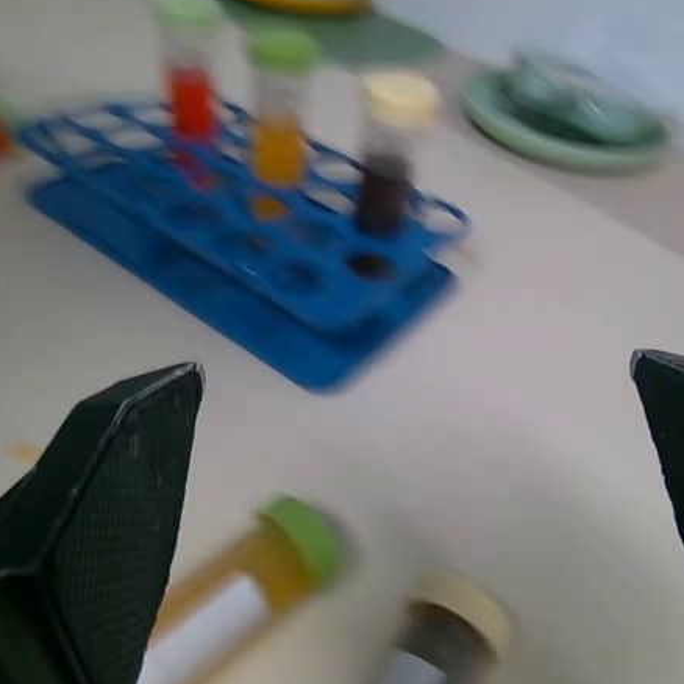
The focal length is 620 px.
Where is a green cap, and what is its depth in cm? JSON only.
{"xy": [300, 522], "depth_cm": 21.2}
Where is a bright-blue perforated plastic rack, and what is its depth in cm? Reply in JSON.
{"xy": [306, 291], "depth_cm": 29.5}
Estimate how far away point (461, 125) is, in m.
0.580
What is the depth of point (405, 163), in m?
0.289
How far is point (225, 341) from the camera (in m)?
0.317
